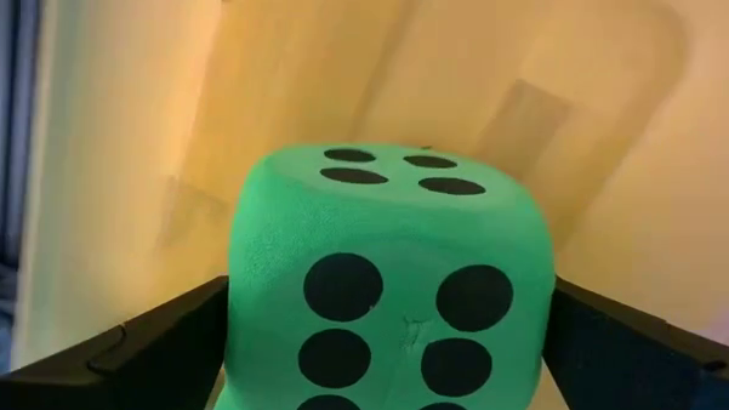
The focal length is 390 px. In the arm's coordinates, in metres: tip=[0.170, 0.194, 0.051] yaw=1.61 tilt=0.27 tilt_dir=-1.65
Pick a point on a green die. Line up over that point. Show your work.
Green die: pixel (391, 297)
Spot straight below the gripper: (380, 290)
Gap right in the picture ≈ 0.007 m
Gap up in the picture ≈ 0.013 m
Picture right, in the arm's axes = (cos(yaw), sin(yaw)) = (cos(1.61), sin(1.61)) = (-0.039, 0.999)
Picture up, in the arm's axes = (-sin(yaw), cos(yaw)) = (-0.999, -0.039)
Move = gap right * picture right + gap up * picture up = 0.007 * (-0.039, 0.999) + 0.013 * (-0.999, -0.039) = (-0.013, 0.006) m
Target = tip + move = (0.170, 0.194) + (-0.013, 0.006) = (0.157, 0.200) m
Length of the move = sqrt((-0.013)^2 + 0.006^2) = 0.014 m
Lined up already (within 0.02 m)? 0.014 < 0.02, so yes
